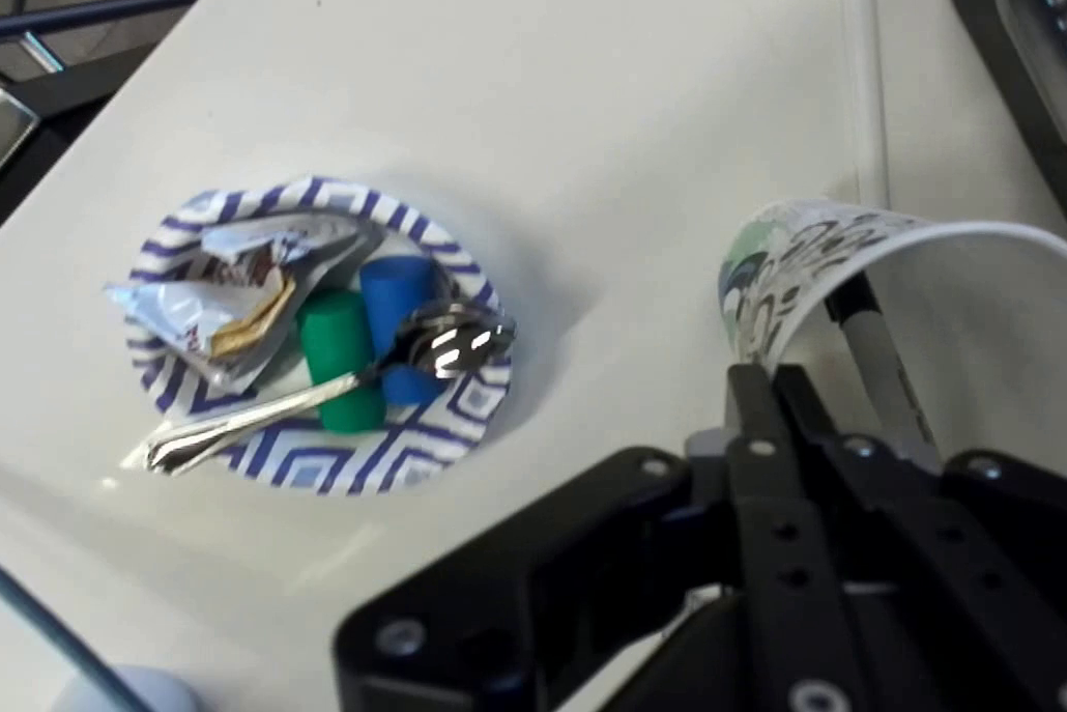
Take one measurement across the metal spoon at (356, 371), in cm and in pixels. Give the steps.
Physical size ≈ 16.4 cm
Endpoints: (145, 449), (506, 316)
Apparent size = √((506 - 145)² + (449 - 316)²) = 385 px
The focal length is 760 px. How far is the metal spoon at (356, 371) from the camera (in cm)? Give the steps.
Distance from the camera = focal length × physical size / apparent size = 760 × 16.4 / 385 = 32.4 cm
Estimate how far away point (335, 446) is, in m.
0.35
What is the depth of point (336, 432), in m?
0.35
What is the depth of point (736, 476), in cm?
11.9
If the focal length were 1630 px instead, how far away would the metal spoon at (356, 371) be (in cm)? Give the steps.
Distance from the camera = focal length × physical size / apparent size = 1630 × 16.4 / 385 = 69.4 cm
